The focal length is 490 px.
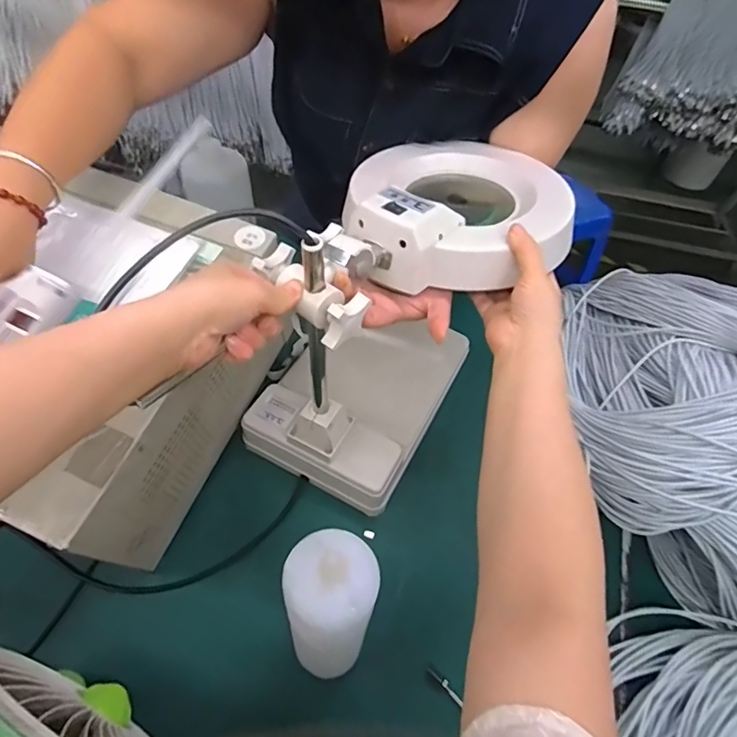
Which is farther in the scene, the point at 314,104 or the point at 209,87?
the point at 209,87

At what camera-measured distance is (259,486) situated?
0.58 metres

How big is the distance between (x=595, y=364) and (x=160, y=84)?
1.961 feet

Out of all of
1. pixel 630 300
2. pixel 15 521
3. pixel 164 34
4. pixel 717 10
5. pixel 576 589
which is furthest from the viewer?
pixel 717 10

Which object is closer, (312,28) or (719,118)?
(312,28)

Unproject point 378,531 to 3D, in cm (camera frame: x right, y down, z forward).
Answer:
(1.1, 18.6, 55.9)

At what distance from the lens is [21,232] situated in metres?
0.43

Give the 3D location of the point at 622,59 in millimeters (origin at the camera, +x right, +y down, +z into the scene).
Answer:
(1032, -1255, 1991)

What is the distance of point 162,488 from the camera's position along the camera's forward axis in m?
0.47

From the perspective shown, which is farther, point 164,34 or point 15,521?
point 164,34

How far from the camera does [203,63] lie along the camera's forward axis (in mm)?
530

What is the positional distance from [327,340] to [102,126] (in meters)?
0.35

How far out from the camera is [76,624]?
1.557ft

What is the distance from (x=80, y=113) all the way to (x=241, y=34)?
18.9 centimetres

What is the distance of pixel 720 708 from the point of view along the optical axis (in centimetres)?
43.4

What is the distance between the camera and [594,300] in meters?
0.71

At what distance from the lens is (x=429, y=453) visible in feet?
2.04

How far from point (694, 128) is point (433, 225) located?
1936 millimetres

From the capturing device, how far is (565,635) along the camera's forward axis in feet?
0.88

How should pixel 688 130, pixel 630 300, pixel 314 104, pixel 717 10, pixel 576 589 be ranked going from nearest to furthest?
pixel 576 589 → pixel 314 104 → pixel 630 300 → pixel 717 10 → pixel 688 130

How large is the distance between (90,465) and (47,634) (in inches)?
8.48

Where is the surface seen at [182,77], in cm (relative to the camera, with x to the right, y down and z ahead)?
(-20.0, -31.2, 52.6)

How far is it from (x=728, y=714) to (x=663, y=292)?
45.2 centimetres
